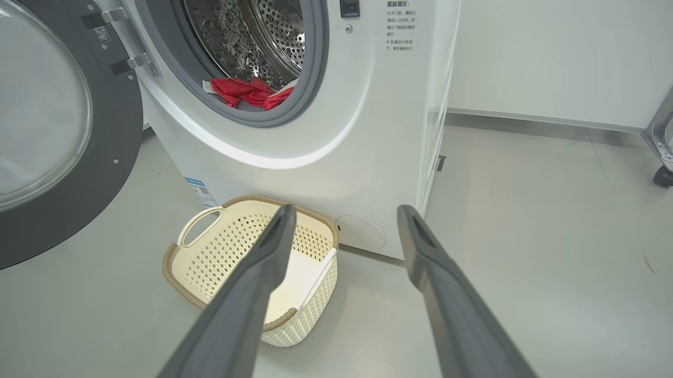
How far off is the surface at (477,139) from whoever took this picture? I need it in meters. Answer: 0.866 meters
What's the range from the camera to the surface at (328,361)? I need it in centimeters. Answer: 43.5 centimeters
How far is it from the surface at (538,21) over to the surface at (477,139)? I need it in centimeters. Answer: 34.2 centimeters
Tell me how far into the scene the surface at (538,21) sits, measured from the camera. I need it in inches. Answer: 24.4 inches
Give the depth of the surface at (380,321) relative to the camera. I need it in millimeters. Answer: 475 millimeters
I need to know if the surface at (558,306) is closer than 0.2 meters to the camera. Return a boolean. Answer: False
